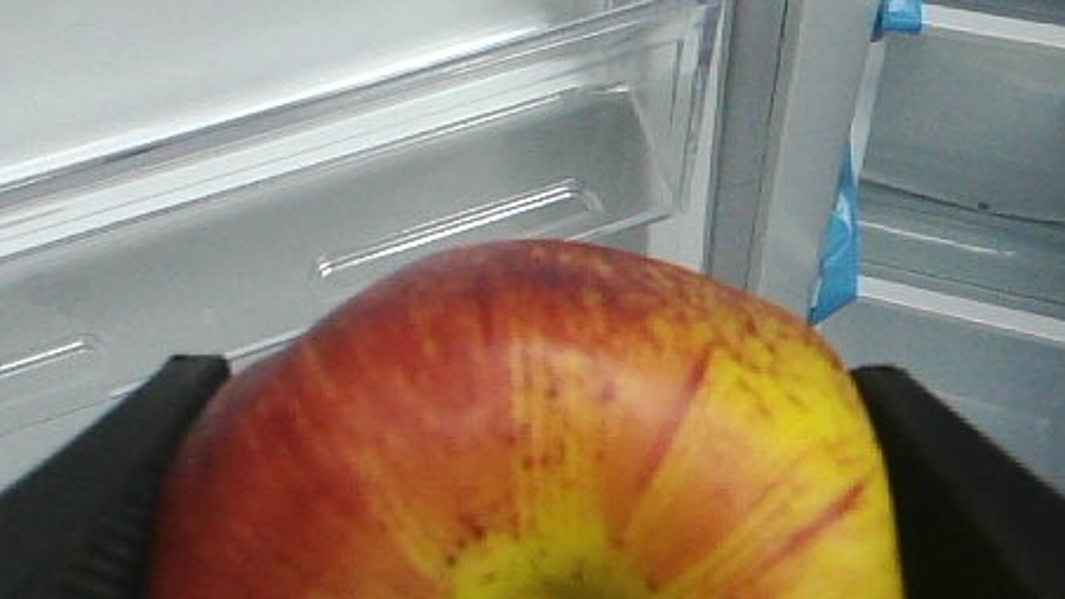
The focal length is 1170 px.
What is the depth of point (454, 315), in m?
0.10
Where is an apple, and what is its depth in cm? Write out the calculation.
Pixel: (553, 499)
Edges: (163, 499), (887, 499)
Apparent size = 887 - 163 = 724 px
Physical size: about 5.9 cm
Depth = focal length * physical size / apparent size = 1170 * 5.9 / 724 = 9.5 cm
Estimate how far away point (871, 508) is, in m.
0.09
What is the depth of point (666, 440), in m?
0.09
